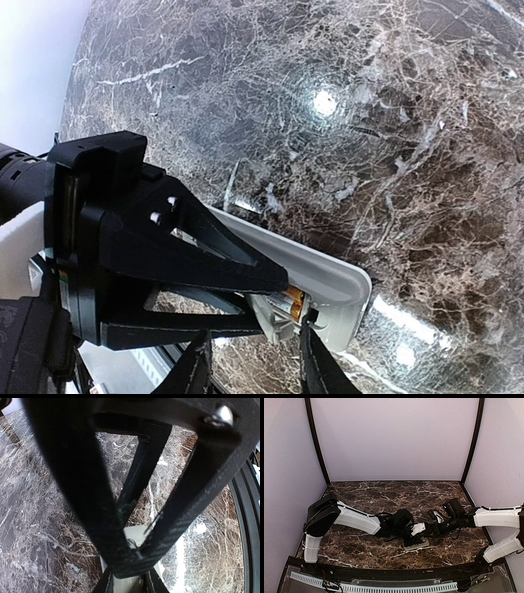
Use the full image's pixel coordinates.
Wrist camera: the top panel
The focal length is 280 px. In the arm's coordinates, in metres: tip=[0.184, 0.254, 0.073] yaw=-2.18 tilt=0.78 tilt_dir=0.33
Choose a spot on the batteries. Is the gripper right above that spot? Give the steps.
Batteries: pixel (288, 303)
Spot straight below the gripper: (322, 296)
Offset right in the image ≈ -0.016 m
Offset up in the image ≈ -0.005 m
Image right, in the arm's axes = (cos(yaw), sin(yaw)) = (cos(-2.18), sin(-2.18)) = (-0.572, -0.820)
Image up, in the arm's axes = (-sin(yaw), cos(yaw)) = (0.820, -0.572)
Move = offset right × image right + offset up × image up = -0.016 × (-0.572, -0.820) + (-0.005) × (0.820, -0.572) = (0.005, 0.016) m
New position = tip + move = (0.184, 0.254) + (0.005, 0.016) = (0.189, 0.270) m
Distance to move = √(0.005² + 0.016²) = 0.017 m
Lined up (within 0.02 m)? 0.017 < 0.02, so yes
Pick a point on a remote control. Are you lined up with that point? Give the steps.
Remote control: pixel (327, 275)
Spot straight below the gripper: (322, 296)
Offset right in the image ≈ 0.003 m
Offset up in the image ≈ 0.012 m
Image right, in the arm's axes = (cos(yaw), sin(yaw)) = (cos(-2.18), sin(-2.18)) = (-0.572, -0.820)
Image up, in the arm's axes = (-sin(yaw), cos(yaw)) = (0.820, -0.572)
Move = offset right × image right + offset up × image up = 0.003 × (-0.572, -0.820) + 0.012 × (0.820, -0.572) = (0.008, -0.009) m
New position = tip + move = (0.184, 0.254) + (0.008, -0.009) = (0.192, 0.245) m
Distance to move = √(0.008² + (-0.009)²) = 0.012 m
Lined up (within 0.02 m)? 0.012 < 0.02, so yes
